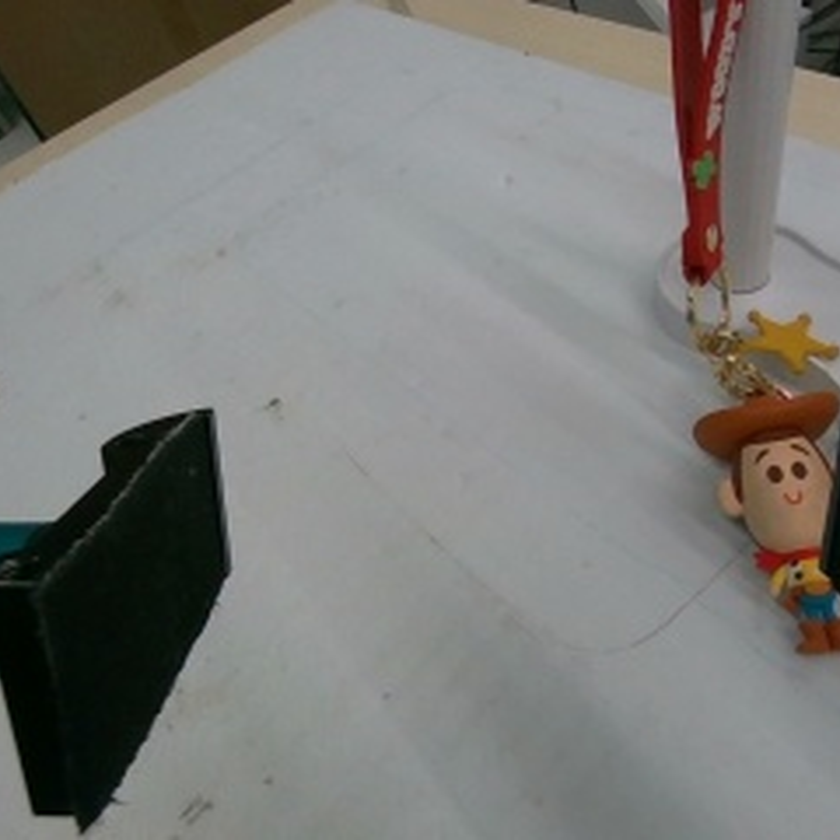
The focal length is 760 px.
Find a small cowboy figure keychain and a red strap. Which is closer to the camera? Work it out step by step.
Small cowboy figure keychain: pixel (761, 435), depth: about 21.1 cm
Red strap: pixel (698, 64), depth: about 18.3 cm
Depths: 18.3 < 21.1
Answer: red strap
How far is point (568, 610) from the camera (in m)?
0.217
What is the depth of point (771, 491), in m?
0.204
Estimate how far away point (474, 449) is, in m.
0.261
